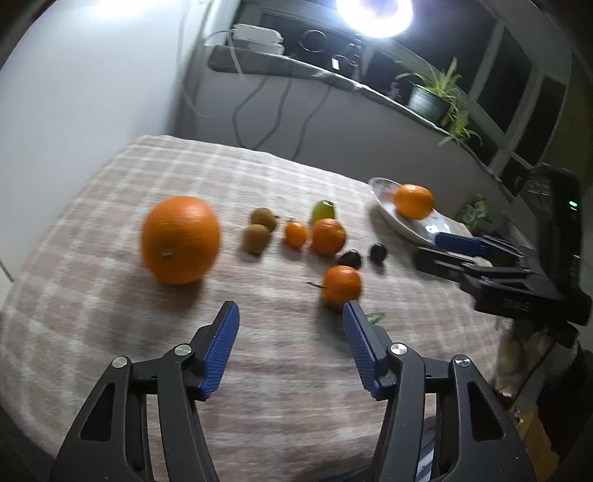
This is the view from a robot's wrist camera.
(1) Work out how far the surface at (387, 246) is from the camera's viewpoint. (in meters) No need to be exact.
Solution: 0.30 m
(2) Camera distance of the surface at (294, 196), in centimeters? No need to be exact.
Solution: 31 cm
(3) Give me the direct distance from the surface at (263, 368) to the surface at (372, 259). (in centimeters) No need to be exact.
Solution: 18 cm
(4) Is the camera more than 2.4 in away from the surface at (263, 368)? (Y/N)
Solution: Y
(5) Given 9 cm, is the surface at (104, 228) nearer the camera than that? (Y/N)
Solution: N
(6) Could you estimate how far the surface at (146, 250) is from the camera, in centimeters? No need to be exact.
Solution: 12 cm
